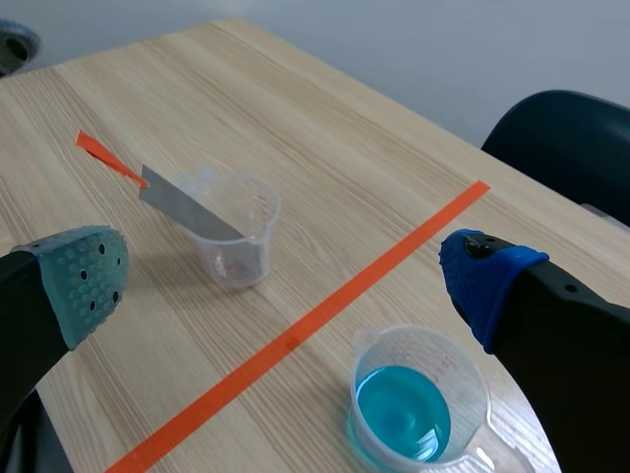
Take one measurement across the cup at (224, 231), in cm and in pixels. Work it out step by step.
Real size: about 11.0 cm
Opposite edges: (217, 283), (232, 173)
Size in pixels = sqrt((232 - 217)^2 + (283 - 173)^2) = 111 px
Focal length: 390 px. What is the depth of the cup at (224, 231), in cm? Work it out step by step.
Depth = focal length * real size / size in pixels = 390 * 11.0 / 111 = 38.6 cm
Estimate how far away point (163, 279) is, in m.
0.399
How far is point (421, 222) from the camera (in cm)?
47.4
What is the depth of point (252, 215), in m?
0.417
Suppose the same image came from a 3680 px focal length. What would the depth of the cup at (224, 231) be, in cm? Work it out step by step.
Depth = focal length * real size / size in pixels = 3680 * 11.0 / 111 = 364.7 cm
